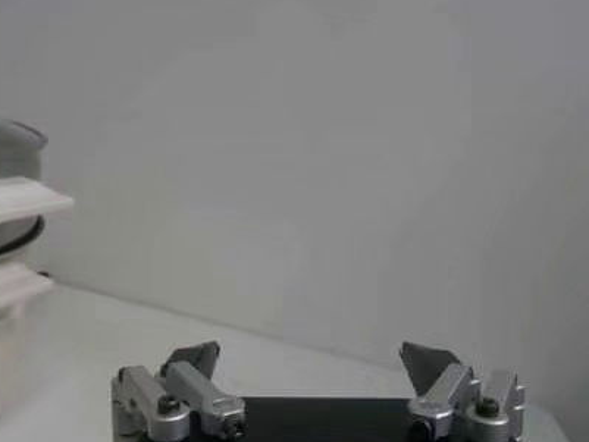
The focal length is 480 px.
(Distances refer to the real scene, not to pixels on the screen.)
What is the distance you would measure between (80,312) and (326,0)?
0.456 meters

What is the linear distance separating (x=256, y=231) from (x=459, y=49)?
29.3 centimetres

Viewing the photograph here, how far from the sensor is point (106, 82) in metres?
0.600

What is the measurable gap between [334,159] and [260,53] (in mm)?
144

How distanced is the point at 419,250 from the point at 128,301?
37.4cm

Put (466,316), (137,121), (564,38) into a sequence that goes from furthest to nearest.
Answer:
(137,121) → (466,316) → (564,38)

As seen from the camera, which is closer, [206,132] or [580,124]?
[580,124]

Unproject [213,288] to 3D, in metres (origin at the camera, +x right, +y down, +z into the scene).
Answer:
(-0.101, 0.085, 0.598)

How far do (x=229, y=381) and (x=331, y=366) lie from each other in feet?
0.408

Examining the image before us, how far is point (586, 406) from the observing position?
1.710 ft

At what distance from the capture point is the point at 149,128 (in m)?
0.596

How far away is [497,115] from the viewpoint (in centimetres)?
49.3

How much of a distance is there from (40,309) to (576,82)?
634 mm

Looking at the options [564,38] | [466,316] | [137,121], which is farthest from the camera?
[137,121]

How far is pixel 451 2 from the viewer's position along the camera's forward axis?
0.488 metres

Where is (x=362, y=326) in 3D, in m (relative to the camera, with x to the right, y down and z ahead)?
(0.079, 0.124, 0.562)

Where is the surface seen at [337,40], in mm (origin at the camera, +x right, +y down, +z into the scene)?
(45, -192, 518)

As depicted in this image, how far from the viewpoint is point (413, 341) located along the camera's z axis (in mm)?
551

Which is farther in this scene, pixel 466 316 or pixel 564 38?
pixel 466 316

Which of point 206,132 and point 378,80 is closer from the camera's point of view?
point 378,80

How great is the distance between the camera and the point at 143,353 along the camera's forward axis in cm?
51.1

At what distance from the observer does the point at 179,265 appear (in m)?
0.604

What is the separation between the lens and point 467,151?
0.505m
